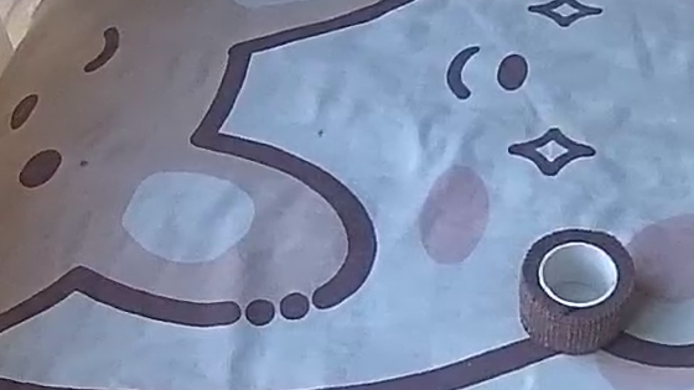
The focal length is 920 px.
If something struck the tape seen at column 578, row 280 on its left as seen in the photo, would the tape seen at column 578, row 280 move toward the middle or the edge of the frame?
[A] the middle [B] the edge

[B]

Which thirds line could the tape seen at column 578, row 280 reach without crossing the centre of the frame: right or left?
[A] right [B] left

[A]

